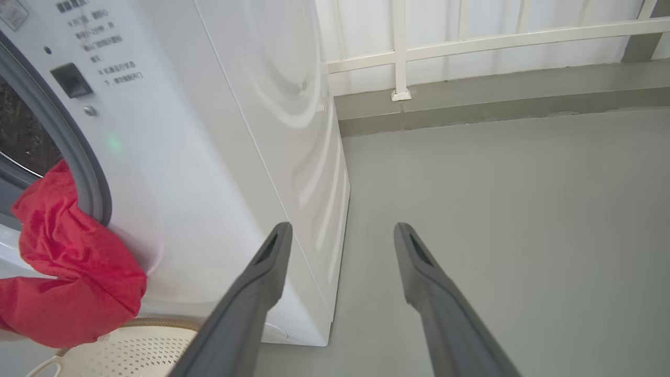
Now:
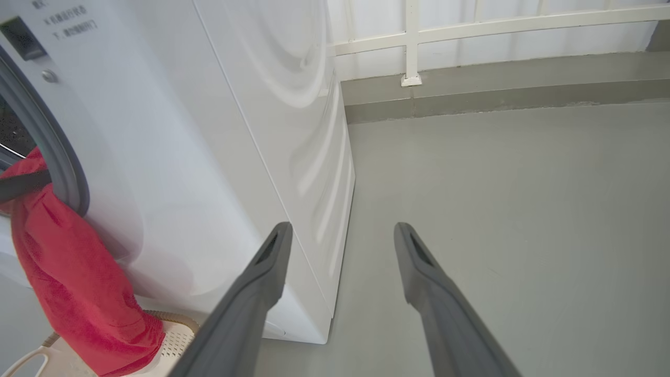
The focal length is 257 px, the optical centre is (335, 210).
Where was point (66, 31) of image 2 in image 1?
[116, 79]
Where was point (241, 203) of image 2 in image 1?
[252, 214]
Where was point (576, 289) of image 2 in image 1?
[559, 287]
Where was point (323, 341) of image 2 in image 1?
[325, 344]
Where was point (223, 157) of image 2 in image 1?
[238, 176]
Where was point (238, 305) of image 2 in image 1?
on the gripper
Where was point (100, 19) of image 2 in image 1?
[146, 71]
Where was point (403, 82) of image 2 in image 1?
[393, 97]
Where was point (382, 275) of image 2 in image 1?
[378, 280]
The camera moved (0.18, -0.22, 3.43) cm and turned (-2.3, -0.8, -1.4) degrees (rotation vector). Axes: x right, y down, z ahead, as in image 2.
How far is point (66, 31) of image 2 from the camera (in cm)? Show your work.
Same point in image 1: (116, 79)
Lens distortion: too large to triangulate
Estimated depth ≈ 12.1 cm
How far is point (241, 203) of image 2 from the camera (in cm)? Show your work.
Same point in image 1: (252, 214)
Lens distortion: small
Without the rotation = (252, 214) rotated by (2.3, 0.8, 1.4) degrees = (256, 202)
Disparity in x = 256 - 241 = 15 px
Pixels from centre = 256 - 335 = -79 px
Depth = (focal length * move right - pixels from centre * move ahead) / disparity = (257 * 0.18 - (-79) * 3.43) / 15 = (46.26 - (-270.97)) / 15 = 317.23 / 15 = 21.1 cm
